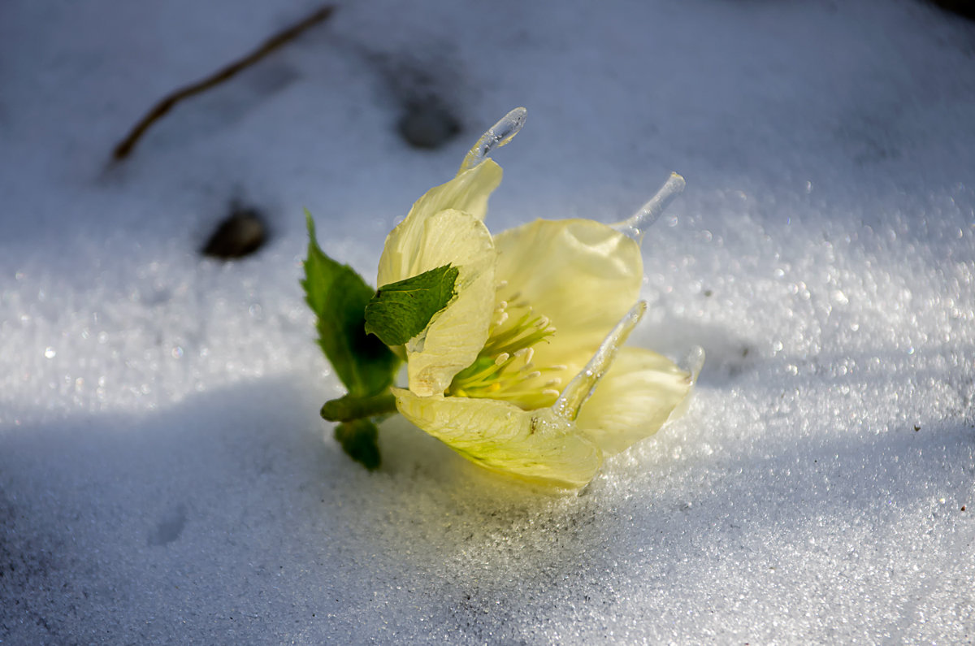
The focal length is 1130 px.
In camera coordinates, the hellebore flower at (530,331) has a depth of 203 millimeters.
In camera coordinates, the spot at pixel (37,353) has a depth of 223 millimeters.
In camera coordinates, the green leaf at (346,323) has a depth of 200 millimeters.
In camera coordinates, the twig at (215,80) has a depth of 275 millimeters.
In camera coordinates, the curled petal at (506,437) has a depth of 177 millimeters.
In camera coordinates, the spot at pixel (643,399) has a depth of 192 millimeters.
